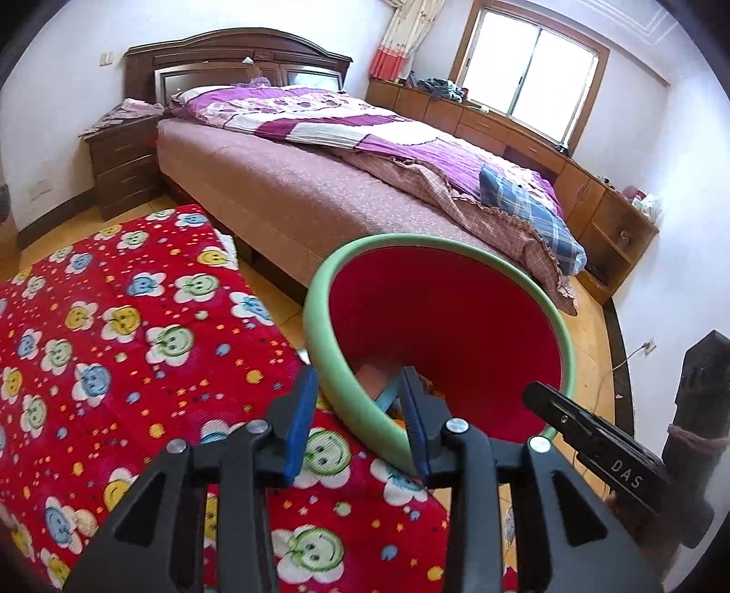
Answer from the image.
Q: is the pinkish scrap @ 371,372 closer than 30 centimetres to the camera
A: no
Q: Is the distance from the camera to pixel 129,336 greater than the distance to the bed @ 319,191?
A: no
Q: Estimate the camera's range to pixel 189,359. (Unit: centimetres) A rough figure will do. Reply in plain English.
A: Measured from the camera, pixel 189,359 is 16 centimetres away.
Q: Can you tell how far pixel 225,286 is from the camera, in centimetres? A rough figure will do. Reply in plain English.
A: From the viewpoint of this photo, pixel 225,286 is 21 centimetres away.
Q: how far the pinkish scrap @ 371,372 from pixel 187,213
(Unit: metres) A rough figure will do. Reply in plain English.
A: A straight line from the pinkish scrap @ 371,372 to pixel 187,213 would be 0.32 metres long.
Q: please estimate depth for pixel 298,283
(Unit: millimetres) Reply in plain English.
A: Relative to the camera, pixel 298,283 sits at a depth of 862 millimetres.
